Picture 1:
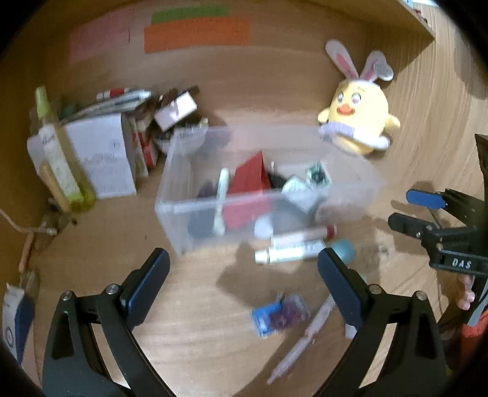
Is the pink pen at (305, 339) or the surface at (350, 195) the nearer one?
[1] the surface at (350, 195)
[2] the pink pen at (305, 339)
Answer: [2] the pink pen at (305, 339)
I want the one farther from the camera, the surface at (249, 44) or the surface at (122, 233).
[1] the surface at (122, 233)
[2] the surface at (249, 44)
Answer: [2] the surface at (249, 44)
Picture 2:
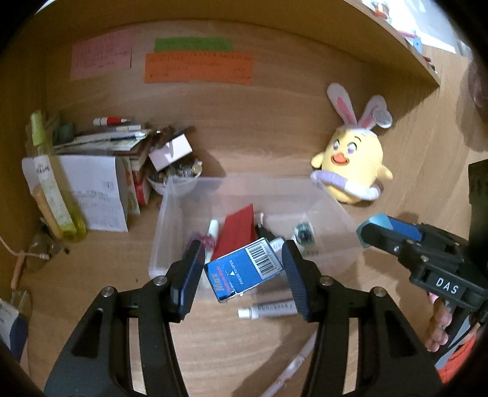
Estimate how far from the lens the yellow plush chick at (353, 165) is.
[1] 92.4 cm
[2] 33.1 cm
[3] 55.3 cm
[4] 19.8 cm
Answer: [2] 33.1 cm
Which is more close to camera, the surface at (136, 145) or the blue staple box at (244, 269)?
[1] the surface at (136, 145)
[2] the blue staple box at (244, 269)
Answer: [2] the blue staple box at (244, 269)
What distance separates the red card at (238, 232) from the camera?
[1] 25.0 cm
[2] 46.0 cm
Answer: [1] 25.0 cm
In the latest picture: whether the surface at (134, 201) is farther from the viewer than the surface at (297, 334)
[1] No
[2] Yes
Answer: [2] Yes
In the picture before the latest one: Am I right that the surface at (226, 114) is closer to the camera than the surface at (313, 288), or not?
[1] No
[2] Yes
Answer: [1] No
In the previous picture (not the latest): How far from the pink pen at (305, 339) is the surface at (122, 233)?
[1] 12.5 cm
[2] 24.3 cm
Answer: [2] 24.3 cm
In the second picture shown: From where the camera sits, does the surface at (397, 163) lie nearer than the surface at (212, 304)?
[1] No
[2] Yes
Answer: [1] No
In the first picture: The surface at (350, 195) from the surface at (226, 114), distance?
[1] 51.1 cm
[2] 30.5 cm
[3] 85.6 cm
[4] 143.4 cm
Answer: [2] 30.5 cm
